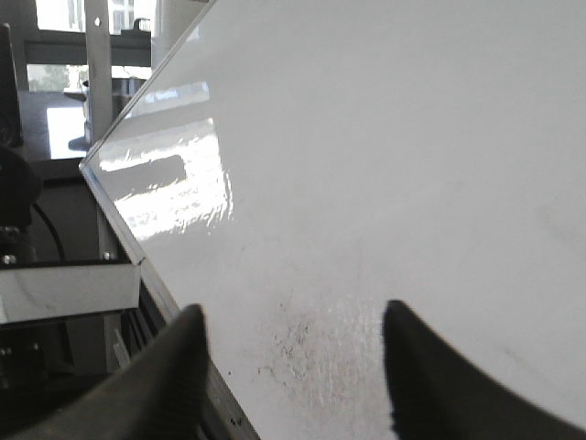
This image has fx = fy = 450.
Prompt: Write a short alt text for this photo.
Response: Two blurry dark gripper fingers in front of a speckled, shiny white surface beside metal framing.

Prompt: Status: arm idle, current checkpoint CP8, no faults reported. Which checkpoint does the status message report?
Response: The status message reports checkpoint CP8.

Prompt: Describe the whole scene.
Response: A large, plain white surface with a metal edge fills most of the view, with a bright reflection near its left side and some dark specks lower down. To the left are metal frame parts and dark equipment, with bright window-like panes at the top. Two blurry dark gripper fingers stick up from the bottom of the picture.

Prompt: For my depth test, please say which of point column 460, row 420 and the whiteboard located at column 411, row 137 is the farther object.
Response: The whiteboard located at column 411, row 137.

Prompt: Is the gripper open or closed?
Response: It looks open.

